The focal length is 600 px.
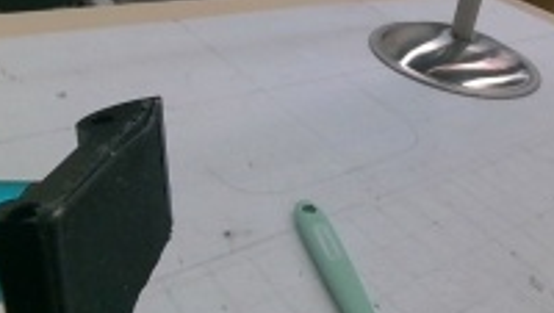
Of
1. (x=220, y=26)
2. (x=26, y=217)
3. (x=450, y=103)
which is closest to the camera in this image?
(x=26, y=217)

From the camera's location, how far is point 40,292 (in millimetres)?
69

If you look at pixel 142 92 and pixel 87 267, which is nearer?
pixel 87 267

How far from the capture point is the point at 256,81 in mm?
426

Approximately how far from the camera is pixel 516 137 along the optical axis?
40.2cm

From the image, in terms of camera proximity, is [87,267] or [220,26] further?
[220,26]

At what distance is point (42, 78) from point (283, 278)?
21.9 cm

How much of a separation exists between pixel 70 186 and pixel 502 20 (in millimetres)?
631

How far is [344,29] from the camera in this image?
20.92 inches

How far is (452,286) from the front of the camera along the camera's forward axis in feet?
0.90

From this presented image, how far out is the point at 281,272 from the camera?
273 millimetres

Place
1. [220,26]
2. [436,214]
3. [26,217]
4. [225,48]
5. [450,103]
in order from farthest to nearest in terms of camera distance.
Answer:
[220,26]
[225,48]
[450,103]
[436,214]
[26,217]

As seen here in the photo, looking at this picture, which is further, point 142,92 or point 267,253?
point 142,92

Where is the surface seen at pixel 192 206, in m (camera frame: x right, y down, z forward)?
(-0.041, 0.024, 0.303)

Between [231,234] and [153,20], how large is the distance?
0.27 metres

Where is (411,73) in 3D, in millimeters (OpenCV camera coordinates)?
(106, -65, 462)

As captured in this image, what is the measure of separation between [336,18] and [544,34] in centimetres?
22.9

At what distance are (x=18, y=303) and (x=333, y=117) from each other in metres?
0.33

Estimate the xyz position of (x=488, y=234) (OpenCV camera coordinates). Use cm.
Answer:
(11.1, 4.0, 31.0)

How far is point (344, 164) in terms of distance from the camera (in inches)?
13.75

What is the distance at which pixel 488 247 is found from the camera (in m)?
0.30

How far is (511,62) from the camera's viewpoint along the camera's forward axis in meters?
0.50

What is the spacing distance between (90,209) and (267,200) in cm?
24.1
